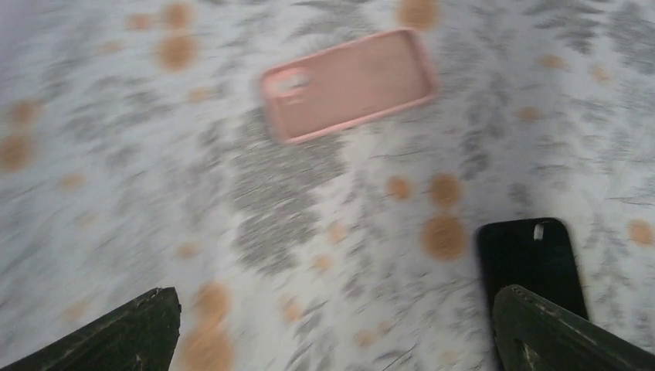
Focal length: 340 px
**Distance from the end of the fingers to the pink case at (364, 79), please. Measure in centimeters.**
The fingertips are 25.3 centimeters from the pink case at (364, 79).

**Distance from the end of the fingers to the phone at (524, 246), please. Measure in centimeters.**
The fingertips are 23.8 centimeters from the phone at (524, 246).

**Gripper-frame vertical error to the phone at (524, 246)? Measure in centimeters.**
The TCP, moving up or down in the gripper's frame to center on the phone at (524, 246), needs to go 8.9 centimeters down.

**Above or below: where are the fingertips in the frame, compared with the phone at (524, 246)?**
In the frame, the fingertips are below the phone at (524, 246).

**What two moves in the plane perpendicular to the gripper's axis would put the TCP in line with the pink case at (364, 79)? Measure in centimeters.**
Aligning the claw with the pink case at (364, 79) in the gripper's frame takes 2.8 centimeters to the right and 2.9 centimeters up.

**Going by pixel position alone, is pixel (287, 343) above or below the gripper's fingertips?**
In the picture, pixel (287, 343) is below the gripper's fingertips.

